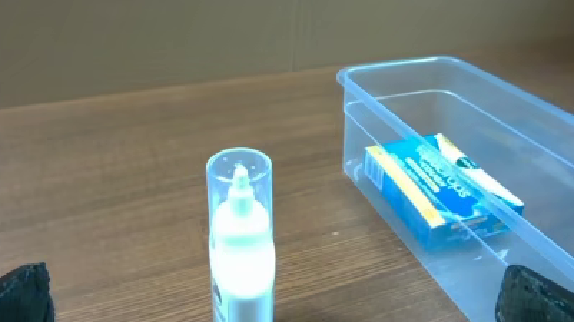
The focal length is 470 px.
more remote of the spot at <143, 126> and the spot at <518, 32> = spot at <518, 32>
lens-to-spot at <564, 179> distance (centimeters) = 35.3
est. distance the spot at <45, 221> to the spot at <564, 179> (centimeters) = 41.1
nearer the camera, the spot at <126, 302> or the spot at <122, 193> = spot at <126, 302>
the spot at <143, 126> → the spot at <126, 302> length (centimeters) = 24.6
